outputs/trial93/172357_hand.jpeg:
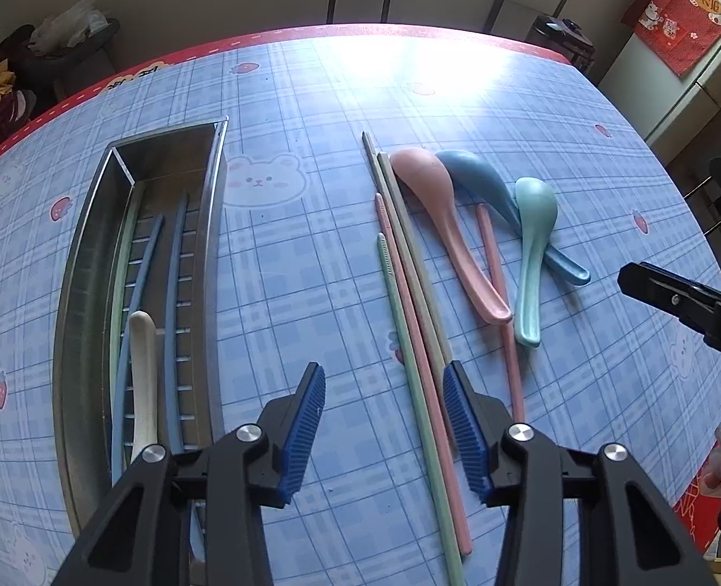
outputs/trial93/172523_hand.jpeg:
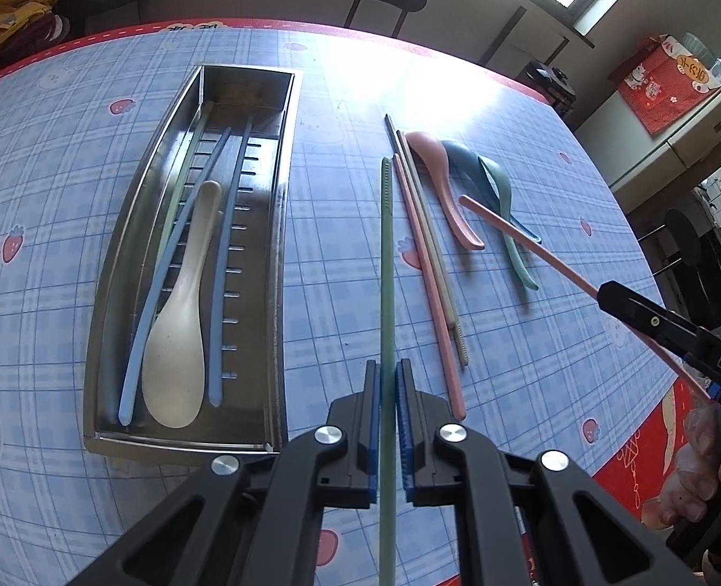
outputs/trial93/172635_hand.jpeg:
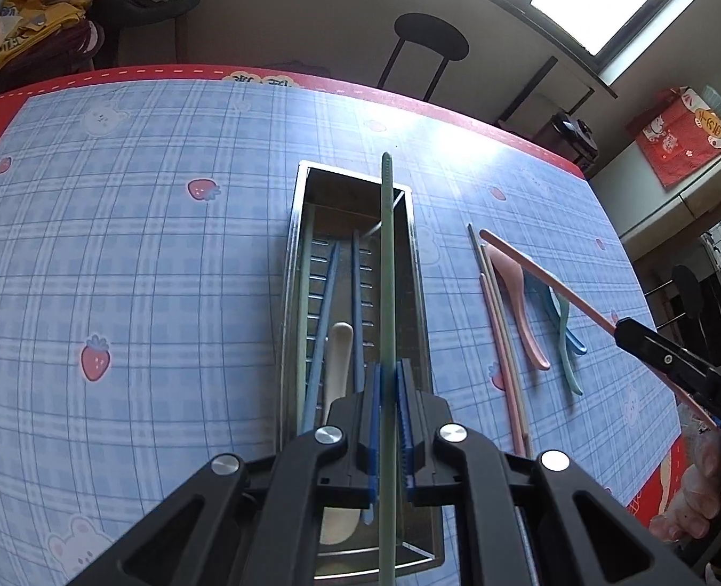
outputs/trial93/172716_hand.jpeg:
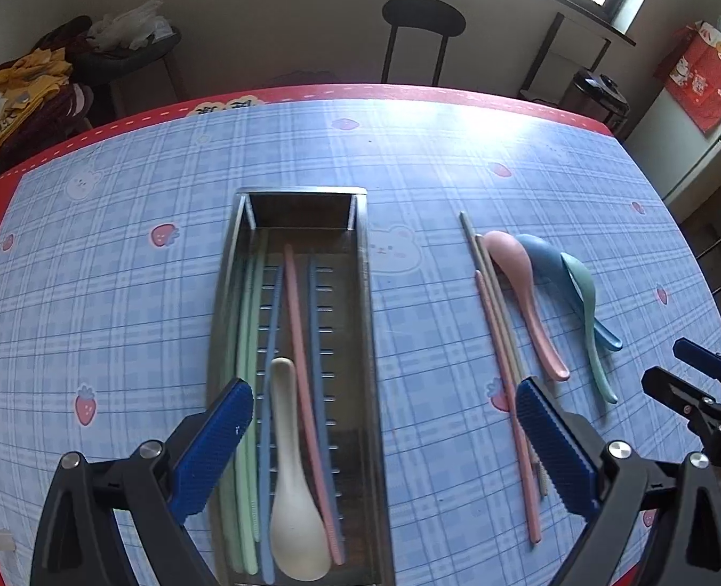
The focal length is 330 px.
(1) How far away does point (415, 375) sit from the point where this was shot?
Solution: 22.0 centimetres or so.
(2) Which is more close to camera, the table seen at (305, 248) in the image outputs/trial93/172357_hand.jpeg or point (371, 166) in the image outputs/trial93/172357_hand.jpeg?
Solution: Should be the table seen at (305, 248) in the image outputs/trial93/172357_hand.jpeg.
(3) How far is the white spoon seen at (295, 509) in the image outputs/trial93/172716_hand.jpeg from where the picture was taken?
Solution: Looks like 16.0 centimetres.
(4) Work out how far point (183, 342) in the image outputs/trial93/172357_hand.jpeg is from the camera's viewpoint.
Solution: Roughly 16.3 centimetres from the viewpoint.
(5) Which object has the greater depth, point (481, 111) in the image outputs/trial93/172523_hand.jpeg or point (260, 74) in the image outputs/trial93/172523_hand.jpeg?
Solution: My answer is point (481, 111) in the image outputs/trial93/172523_hand.jpeg.
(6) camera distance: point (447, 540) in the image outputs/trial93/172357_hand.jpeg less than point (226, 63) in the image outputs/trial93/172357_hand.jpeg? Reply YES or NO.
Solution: YES.
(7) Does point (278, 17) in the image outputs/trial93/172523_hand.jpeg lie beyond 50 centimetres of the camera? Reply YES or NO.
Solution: YES.
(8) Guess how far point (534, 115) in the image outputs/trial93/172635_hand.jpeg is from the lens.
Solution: Around 127.3 centimetres.
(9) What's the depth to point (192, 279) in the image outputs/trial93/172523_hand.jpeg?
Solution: About 17.3 centimetres.
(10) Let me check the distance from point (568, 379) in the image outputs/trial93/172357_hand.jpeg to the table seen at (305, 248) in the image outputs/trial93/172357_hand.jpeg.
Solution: Somewhere around 18.8 centimetres.
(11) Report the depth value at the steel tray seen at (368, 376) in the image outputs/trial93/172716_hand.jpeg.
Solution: Estimated at 17.8 centimetres.
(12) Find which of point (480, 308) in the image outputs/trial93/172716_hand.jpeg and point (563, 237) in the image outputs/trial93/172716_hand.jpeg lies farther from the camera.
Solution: It's point (563, 237) in the image outputs/trial93/172716_hand.jpeg.
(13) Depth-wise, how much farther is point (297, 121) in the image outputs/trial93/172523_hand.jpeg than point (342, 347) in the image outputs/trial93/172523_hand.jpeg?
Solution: Estimated 6.7 centimetres.
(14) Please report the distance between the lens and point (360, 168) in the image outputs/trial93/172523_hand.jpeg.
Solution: 26.1 centimetres, roughly.
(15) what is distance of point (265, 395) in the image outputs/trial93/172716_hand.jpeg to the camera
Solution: 19.9 centimetres or so.
